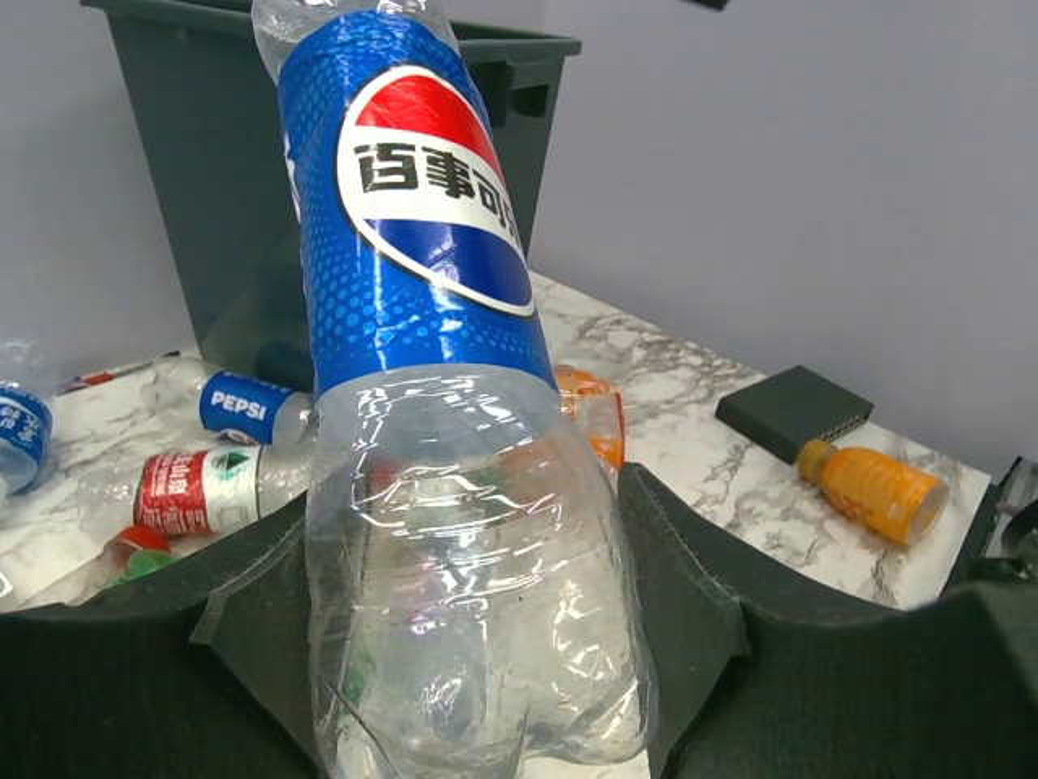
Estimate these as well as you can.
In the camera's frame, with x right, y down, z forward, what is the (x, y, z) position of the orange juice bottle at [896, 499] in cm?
(31.6, 8.6, 53.6)
